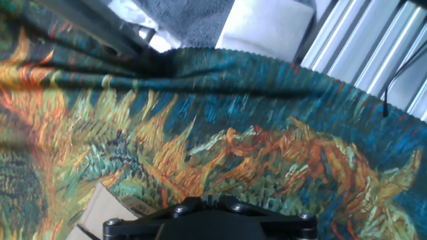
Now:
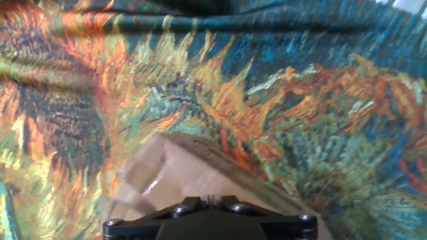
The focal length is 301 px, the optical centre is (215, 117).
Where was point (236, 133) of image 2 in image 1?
[177, 193]
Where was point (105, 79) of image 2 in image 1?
[42, 136]
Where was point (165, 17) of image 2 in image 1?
[104, 77]
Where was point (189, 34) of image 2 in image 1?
[131, 91]
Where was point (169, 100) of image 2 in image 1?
[109, 159]
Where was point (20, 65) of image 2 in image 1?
out of view
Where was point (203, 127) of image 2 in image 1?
[143, 187]
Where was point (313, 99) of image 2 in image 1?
[253, 161]
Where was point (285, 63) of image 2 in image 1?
[226, 123]
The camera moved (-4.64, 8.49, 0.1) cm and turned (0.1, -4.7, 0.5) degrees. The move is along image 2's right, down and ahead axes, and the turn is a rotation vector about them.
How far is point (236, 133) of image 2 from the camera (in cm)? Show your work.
Same point in image 1: (177, 193)
Lens distortion: small
Corrected for the turn = (177, 193) rotated by (-0.1, 4.7, -0.5) degrees = (203, 193)
Parallax in y = 193 - 133 = 60 px
Pixels from centre = 193 - 117 = 76 px
Depth = (focal length * move down - pixels from centre * move ahead) / parallax = (301 * 8.49 - 76 * 0.1) / 60 = (2555.49 - 7.6) / 60 = 2547.89 / 60 = 42.5 cm
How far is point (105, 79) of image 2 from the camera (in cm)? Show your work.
Same point in image 1: (42, 136)
Lens distortion: small
Corrected for the turn = (42, 136) rotated by (-0.1, 4.7, -0.5) degrees = (74, 137)
Parallax in y = 137 - 79 = 58 px
Pixels from centre = 137 - 117 = 20 px
Depth = (focal length * move down - pixels from centre * move ahead) / parallax = (301 * 8.49 - 20 * 0.1) / 58 = (2555.49 - 2) / 58 = 2553.49 / 58 = 44.0 cm
